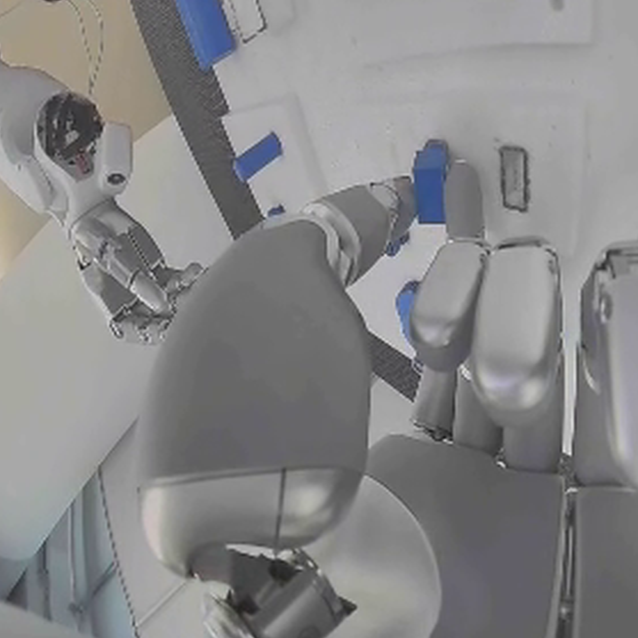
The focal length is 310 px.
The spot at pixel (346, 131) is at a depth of 17.1 cm.
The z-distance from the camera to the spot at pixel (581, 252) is 9.2 cm.
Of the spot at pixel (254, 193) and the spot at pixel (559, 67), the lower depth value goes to the spot at pixel (559, 67).
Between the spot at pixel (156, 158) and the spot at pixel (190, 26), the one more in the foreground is the spot at pixel (190, 26).
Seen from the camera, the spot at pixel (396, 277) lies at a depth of 22.8 cm.
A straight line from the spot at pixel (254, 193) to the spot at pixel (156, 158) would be 123.9 cm long.
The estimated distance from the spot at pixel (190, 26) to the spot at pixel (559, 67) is 24.9 cm.
